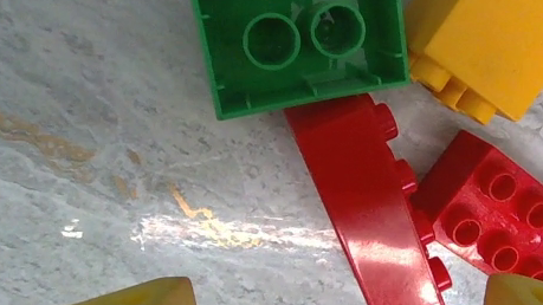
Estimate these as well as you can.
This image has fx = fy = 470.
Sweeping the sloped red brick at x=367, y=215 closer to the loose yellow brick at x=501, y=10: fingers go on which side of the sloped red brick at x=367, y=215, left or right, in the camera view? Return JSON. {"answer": "left"}
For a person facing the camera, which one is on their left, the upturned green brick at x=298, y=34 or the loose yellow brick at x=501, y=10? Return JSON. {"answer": "the loose yellow brick"}
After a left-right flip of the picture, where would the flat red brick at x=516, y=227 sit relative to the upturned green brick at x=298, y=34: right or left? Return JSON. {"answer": "left"}
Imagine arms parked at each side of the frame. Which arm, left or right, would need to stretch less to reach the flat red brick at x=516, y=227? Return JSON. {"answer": "right"}
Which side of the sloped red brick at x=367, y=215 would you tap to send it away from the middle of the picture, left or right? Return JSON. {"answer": "left"}
